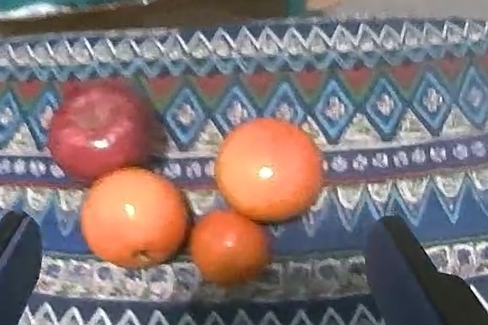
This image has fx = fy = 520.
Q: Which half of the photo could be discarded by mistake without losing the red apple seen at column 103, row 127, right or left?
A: right
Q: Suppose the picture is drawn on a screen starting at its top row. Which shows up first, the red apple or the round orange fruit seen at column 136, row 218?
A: the red apple
